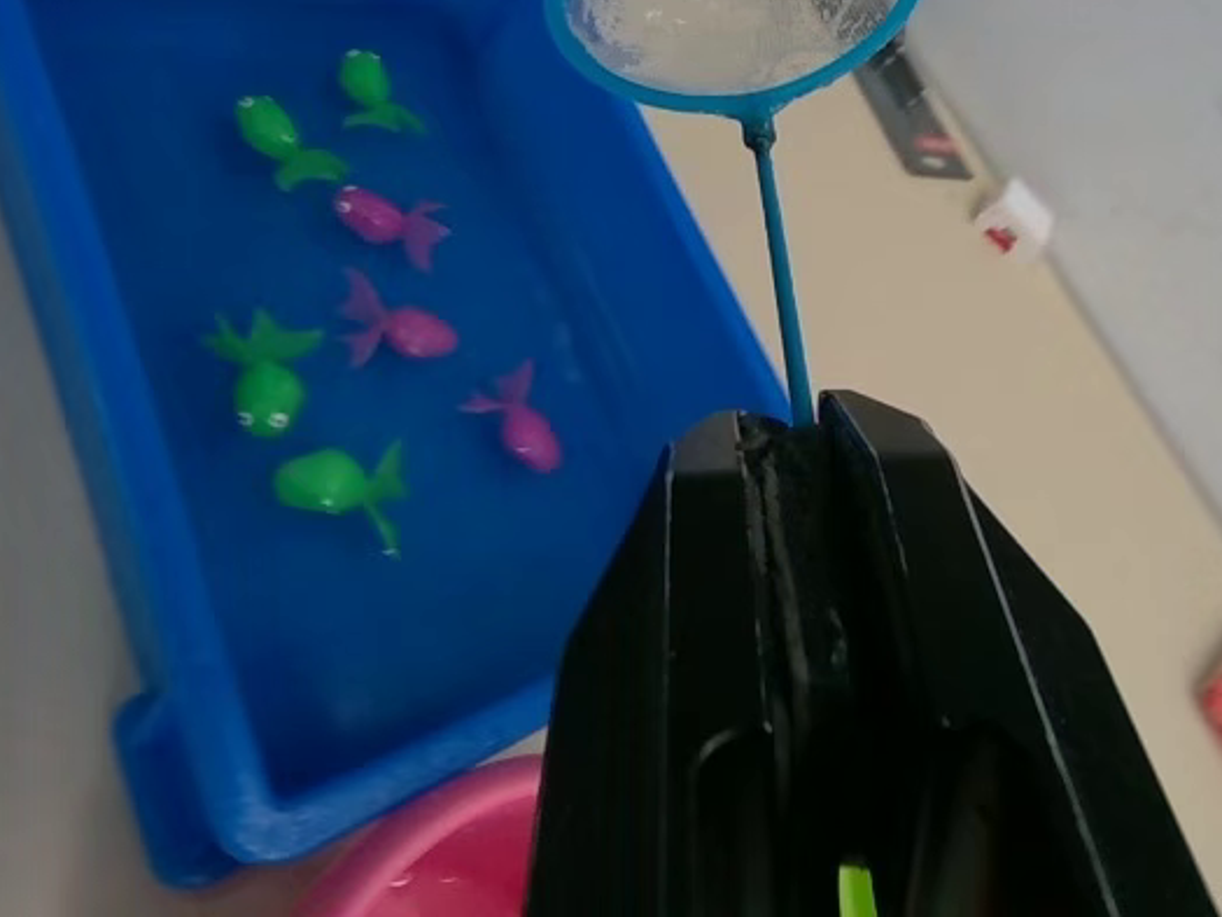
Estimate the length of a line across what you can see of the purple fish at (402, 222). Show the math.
Real size ≈ 3.8 cm
Edges: (338, 189), (440, 242)
Size in pixels = √((440 - 338)² + (242 - 189)²) = 115 px
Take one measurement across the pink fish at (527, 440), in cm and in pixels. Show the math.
Real size ≈ 3.3 cm
Edges: (497, 387), (545, 470)
Size in pixels = √((545 - 497)² + (470 - 387)²) = 96 px
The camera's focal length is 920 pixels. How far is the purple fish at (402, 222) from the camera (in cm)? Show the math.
Distance = focal length × real size / size in pixels = 920 × 3.8 / 115 = 30.4 cm
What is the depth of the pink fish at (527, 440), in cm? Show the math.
Distance = focal length × real size / size in pixels = 920 × 3.3 / 96 = 31.6 cm
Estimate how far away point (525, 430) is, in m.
0.30
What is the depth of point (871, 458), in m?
0.07
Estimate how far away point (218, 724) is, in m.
0.19
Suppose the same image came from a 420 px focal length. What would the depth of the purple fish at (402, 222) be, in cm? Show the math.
Distance = focal length × real size / size in pixels = 420 × 3.8 / 115 = 13.9 cm
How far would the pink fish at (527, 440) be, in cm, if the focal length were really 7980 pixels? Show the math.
Distance = focal length × real size / size in pixels = 7980 × 3.3 / 96 = 274.3 cm
